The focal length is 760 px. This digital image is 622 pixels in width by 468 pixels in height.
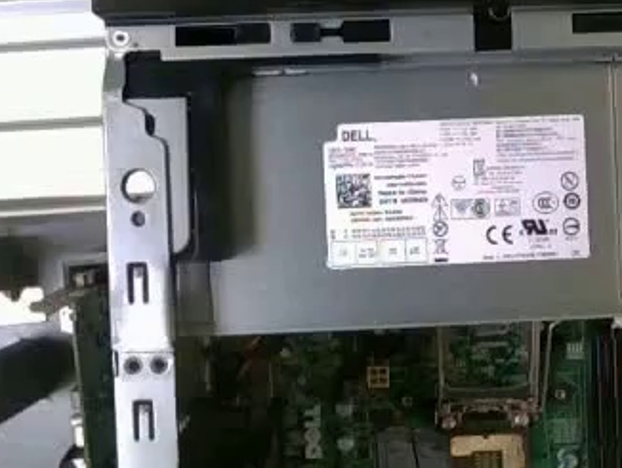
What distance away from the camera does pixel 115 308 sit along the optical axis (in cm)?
21.1

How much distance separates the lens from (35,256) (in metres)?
0.38

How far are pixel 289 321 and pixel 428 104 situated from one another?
7.6 cm

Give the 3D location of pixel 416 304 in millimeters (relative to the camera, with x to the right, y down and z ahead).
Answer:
(31, 21, 222)

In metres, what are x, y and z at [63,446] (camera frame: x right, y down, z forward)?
(-0.122, 0.105, 0.381)

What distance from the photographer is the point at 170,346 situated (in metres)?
0.21

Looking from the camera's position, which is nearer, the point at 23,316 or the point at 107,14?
the point at 107,14

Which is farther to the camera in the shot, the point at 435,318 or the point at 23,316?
the point at 23,316

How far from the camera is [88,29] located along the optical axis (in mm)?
383

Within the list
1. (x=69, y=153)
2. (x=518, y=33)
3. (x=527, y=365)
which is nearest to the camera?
(x=518, y=33)

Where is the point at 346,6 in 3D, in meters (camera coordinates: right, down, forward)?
(0.010, -0.063, 0.209)

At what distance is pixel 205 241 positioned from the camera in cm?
21.5

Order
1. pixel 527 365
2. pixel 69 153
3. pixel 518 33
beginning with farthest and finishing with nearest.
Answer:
pixel 69 153 → pixel 527 365 → pixel 518 33

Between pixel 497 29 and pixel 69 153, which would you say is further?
pixel 69 153

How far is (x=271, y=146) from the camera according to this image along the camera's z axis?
0.22m

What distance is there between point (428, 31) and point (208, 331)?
0.11 m

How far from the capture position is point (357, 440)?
365 mm

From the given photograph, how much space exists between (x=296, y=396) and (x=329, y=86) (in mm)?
191

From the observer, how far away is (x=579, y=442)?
0.36 metres

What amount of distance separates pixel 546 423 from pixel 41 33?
31.6 cm

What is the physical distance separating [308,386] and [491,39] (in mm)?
210

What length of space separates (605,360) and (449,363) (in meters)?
0.07

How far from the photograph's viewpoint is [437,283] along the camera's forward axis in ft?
0.73
